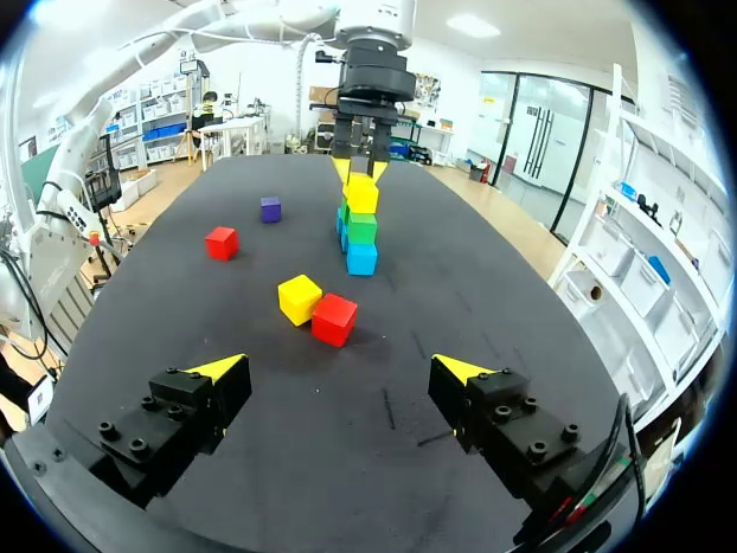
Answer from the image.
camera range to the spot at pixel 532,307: 302 millimeters
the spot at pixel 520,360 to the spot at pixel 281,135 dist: 4407 millimeters
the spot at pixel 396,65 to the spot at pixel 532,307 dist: 353 millimeters
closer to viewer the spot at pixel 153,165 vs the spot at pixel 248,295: The spot at pixel 248,295
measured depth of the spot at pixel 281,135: 3525 millimeters
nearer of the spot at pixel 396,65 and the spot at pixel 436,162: The spot at pixel 396,65
